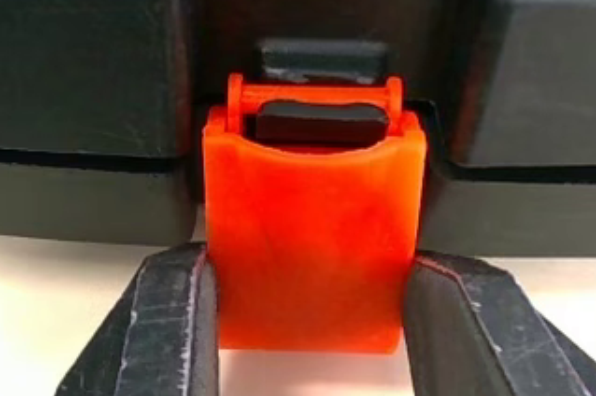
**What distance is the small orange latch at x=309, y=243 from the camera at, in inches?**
3.8 in

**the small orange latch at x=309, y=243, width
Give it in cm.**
2.7 cm

